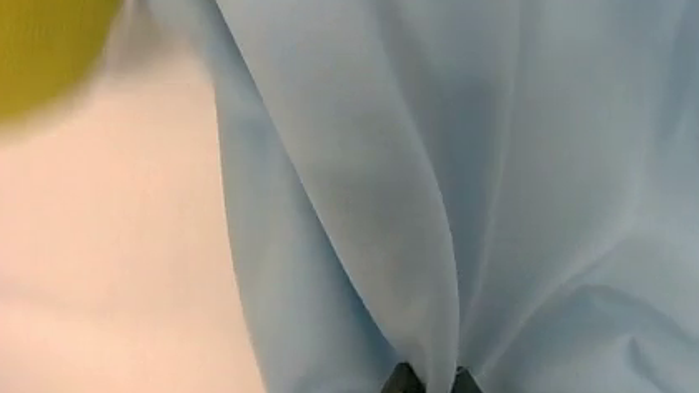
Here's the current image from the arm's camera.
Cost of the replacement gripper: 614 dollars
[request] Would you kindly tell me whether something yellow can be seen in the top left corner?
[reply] Yes, something yellow is partly visible in the top left corner.
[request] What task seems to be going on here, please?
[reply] Handling a piece of cloth
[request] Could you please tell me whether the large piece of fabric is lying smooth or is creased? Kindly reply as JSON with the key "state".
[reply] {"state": "creased"}
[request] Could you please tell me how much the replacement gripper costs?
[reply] 614 dollars
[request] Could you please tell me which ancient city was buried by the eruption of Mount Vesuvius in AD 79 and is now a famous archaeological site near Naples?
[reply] Pompeii was buried by the eruption of Mount Vesuvius in AD 79, as was nearby Herculaneum.
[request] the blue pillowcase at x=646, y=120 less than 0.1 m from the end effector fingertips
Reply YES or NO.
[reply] YES
